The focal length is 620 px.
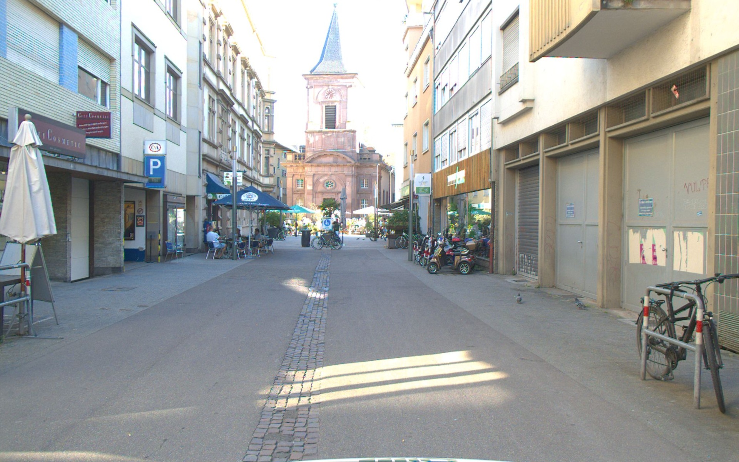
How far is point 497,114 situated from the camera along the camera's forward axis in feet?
59.8

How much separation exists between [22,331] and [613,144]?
10.2m

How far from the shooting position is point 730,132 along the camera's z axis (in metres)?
8.00

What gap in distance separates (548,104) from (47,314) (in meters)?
11.2

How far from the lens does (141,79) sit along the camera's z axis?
20804 millimetres

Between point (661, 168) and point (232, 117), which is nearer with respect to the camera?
point (661, 168)

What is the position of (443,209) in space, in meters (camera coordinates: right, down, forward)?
(3.37, -0.86, 30.97)

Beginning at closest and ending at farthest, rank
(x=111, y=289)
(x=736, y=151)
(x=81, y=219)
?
(x=736, y=151) < (x=111, y=289) < (x=81, y=219)

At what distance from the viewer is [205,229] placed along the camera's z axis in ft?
99.4

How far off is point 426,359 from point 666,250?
533 centimetres

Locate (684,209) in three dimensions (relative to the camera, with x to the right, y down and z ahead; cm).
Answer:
(491, -27, 988)

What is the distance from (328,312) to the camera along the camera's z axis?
1170cm

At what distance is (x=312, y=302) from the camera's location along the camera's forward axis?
1345cm

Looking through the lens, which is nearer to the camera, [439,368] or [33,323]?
[439,368]

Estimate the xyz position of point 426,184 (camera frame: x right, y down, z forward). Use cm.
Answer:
(256, -204, 3113)

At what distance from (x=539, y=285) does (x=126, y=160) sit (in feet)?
41.5

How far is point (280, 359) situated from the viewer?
7340 millimetres

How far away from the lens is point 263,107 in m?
56.2

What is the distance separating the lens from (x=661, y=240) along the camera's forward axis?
1055cm

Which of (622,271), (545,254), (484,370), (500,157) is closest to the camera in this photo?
(484,370)

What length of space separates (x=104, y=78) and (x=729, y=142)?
15.6m

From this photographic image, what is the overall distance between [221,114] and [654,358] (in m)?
31.4
